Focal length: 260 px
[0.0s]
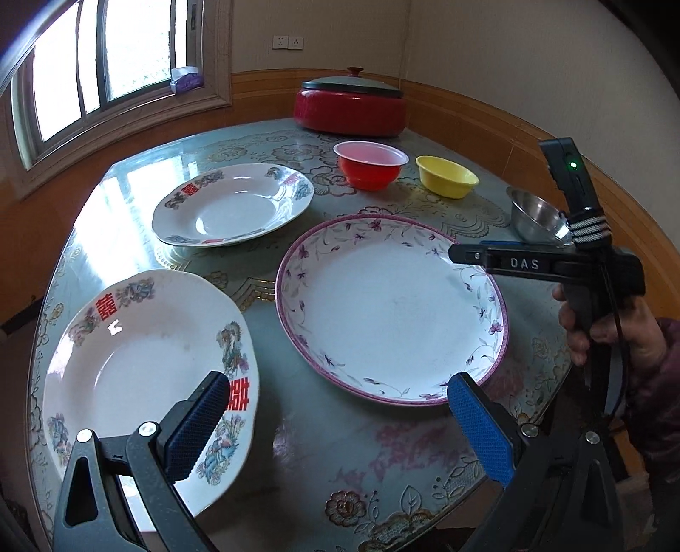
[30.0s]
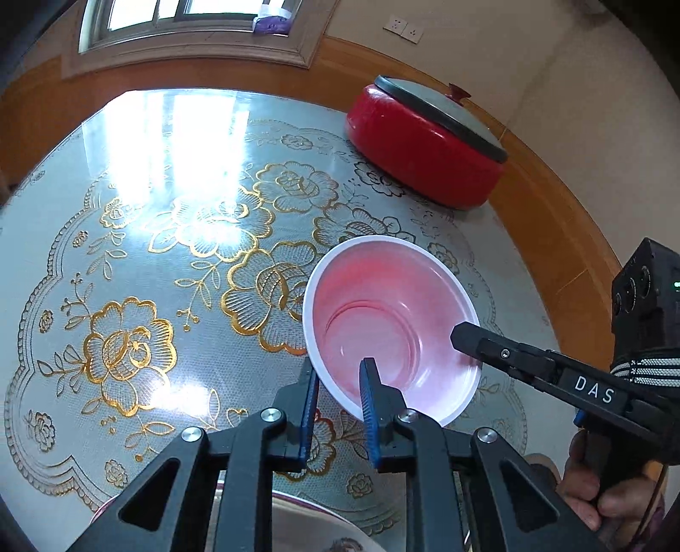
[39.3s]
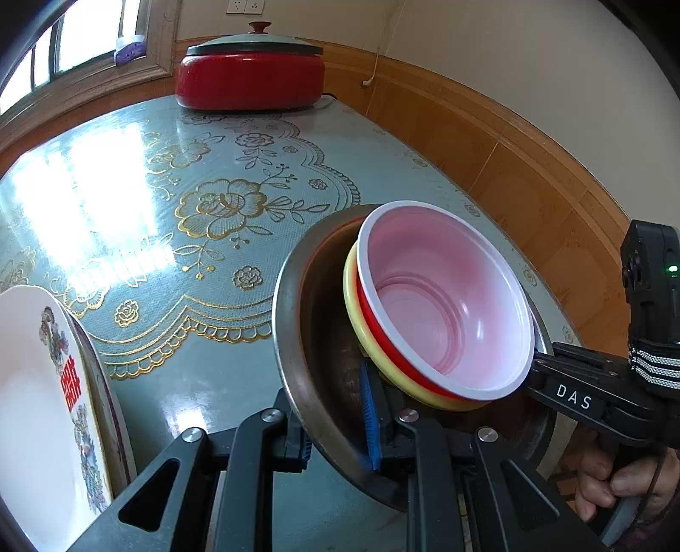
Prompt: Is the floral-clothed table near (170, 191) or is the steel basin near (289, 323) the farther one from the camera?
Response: Ranking the floral-clothed table near (170, 191) and the steel basin near (289, 323) by depth, the farther comes out as the floral-clothed table.

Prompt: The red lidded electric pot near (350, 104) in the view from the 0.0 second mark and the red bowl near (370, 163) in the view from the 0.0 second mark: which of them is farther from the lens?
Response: Ranking the red lidded electric pot near (350, 104) in the view from the 0.0 second mark and the red bowl near (370, 163) in the view from the 0.0 second mark by depth, the farther comes out as the red lidded electric pot.

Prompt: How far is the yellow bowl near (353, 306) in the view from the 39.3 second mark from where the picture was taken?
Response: The z-distance from the camera to the yellow bowl near (353, 306) in the view from the 39.3 second mark is 10.5 centimeters.

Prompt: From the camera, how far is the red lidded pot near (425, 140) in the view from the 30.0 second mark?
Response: The camera is separated from the red lidded pot near (425, 140) in the view from the 30.0 second mark by 33.0 centimeters.

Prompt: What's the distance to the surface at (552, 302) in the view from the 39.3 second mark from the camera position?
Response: Measured from the camera, the surface at (552, 302) in the view from the 39.3 second mark is 26.1 centimeters away.

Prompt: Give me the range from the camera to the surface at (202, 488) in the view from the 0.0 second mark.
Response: The distance between the lens and the surface at (202, 488) in the view from the 0.0 second mark is 9.9 centimeters.

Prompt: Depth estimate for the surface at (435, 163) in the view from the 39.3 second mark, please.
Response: The depth of the surface at (435, 163) in the view from the 39.3 second mark is 109.0 centimeters.

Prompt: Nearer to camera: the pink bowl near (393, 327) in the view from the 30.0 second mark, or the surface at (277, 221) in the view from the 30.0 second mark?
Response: Of the two, the pink bowl near (393, 327) in the view from the 30.0 second mark and the surface at (277, 221) in the view from the 30.0 second mark, the one nearest the camera is the pink bowl near (393, 327) in the view from the 30.0 second mark.

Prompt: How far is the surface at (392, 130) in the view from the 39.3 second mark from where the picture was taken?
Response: The range from the camera to the surface at (392, 130) in the view from the 39.3 second mark is 123.5 centimeters.

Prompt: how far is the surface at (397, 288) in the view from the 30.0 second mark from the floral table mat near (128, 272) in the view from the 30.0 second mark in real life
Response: As the crow flies, the floral table mat near (128, 272) in the view from the 30.0 second mark to the surface at (397, 288) in the view from the 30.0 second mark is 22.6 centimeters.

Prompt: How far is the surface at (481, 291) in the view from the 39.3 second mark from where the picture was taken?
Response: The camera sees the surface at (481, 291) in the view from the 39.3 second mark at a depth of 15.0 centimeters.

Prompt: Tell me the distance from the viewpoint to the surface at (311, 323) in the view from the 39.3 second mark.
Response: The distance between the camera and the surface at (311, 323) in the view from the 39.3 second mark comes out to 11.4 centimeters.

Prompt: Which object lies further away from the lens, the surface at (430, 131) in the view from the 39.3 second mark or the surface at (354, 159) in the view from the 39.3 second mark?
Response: Checking the surface at (430, 131) in the view from the 39.3 second mark against the surface at (354, 159) in the view from the 39.3 second mark, the farther from the camera turns out to be the surface at (430, 131) in the view from the 39.3 second mark.

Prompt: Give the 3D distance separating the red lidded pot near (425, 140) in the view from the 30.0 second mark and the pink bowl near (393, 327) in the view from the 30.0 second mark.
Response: The Euclidean distance from the red lidded pot near (425, 140) in the view from the 30.0 second mark to the pink bowl near (393, 327) in the view from the 30.0 second mark measures 31.4 centimeters.

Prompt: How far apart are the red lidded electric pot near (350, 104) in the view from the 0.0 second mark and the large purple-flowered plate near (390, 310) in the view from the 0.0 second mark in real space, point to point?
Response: The straight-line distance between the red lidded electric pot near (350, 104) in the view from the 0.0 second mark and the large purple-flowered plate near (390, 310) in the view from the 0.0 second mark is 56.6 centimeters.

